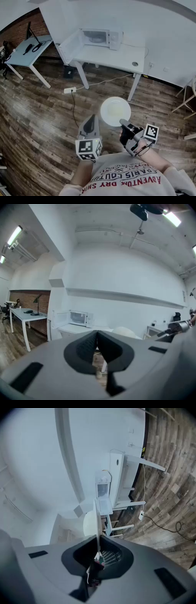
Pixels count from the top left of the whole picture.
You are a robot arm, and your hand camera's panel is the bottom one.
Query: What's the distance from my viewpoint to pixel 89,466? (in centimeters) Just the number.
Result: 93.4
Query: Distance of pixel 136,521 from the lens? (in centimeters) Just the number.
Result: 133.0
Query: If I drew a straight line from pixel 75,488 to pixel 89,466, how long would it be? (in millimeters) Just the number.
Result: 569
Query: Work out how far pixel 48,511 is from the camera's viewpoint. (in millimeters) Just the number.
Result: 1480
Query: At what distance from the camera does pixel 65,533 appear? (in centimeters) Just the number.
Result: 304.1
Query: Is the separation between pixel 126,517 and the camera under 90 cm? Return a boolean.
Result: False
